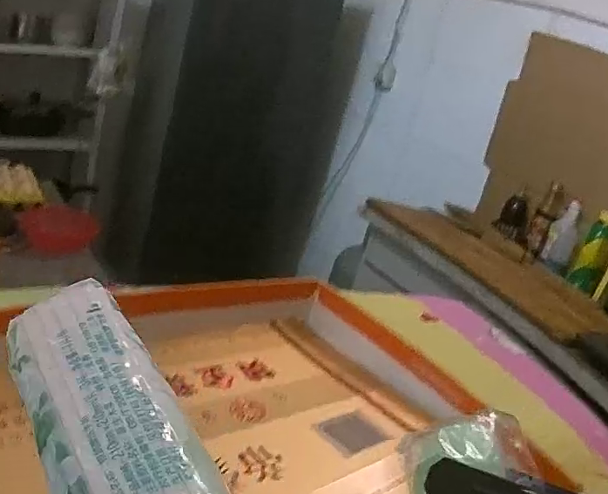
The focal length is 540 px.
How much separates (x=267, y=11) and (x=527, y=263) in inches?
46.40

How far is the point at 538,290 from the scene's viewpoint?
106.2 cm

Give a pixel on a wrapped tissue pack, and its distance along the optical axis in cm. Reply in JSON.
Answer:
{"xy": [127, 462], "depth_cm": 8.0}

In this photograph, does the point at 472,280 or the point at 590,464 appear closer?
the point at 590,464

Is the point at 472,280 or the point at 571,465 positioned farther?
the point at 472,280

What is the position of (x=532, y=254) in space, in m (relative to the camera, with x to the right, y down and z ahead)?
(0.642, -0.014, 1.422)

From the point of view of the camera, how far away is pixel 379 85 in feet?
6.647

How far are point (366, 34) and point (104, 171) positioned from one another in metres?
1.204

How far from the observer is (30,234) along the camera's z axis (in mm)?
1030

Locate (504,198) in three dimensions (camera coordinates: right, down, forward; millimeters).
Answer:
(614, -177, 1570)

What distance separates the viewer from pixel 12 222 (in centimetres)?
107.9

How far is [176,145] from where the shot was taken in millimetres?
1809

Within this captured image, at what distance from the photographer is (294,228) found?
2.288 metres

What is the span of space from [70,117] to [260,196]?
0.776 meters

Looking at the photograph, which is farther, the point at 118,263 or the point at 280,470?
the point at 118,263

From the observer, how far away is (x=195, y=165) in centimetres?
187.8

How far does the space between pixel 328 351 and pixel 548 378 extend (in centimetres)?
24.4

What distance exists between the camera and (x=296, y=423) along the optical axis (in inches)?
10.38

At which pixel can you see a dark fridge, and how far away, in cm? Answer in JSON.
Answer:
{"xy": [239, 94], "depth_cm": 186.8}
